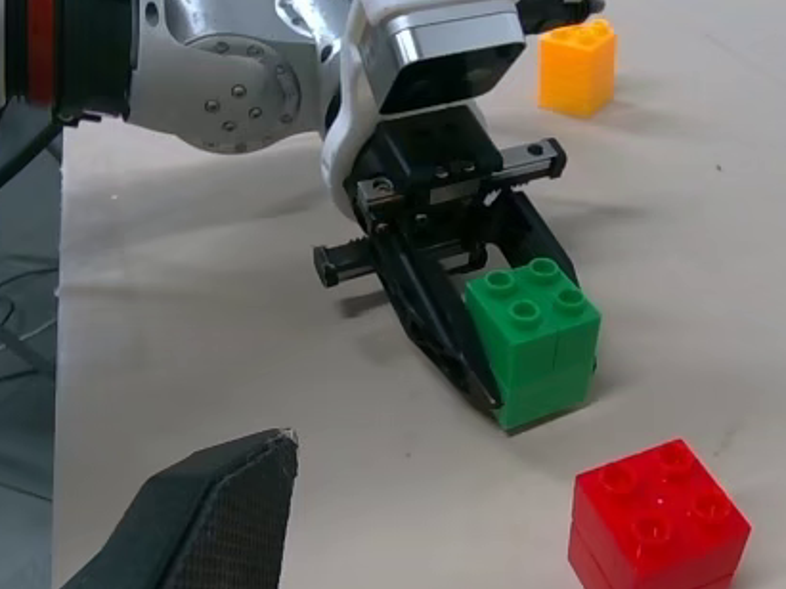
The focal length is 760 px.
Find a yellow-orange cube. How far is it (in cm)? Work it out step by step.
Position in the image: (576, 65)
Edges: (538, 67), (616, 67)
Size in pixels = 616 - 538 = 78 px
True size ≈ 4.1 cm
Distance from the camera = focal length * true size / size in pixels = 760 * 4.1 / 78 = 39.9 cm
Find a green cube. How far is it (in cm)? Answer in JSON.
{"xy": [534, 339], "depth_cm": 21.6}
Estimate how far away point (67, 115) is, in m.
0.27
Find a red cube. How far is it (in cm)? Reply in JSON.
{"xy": [658, 538], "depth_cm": 16.9}
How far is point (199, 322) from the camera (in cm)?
27.7
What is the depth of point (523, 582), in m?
0.20
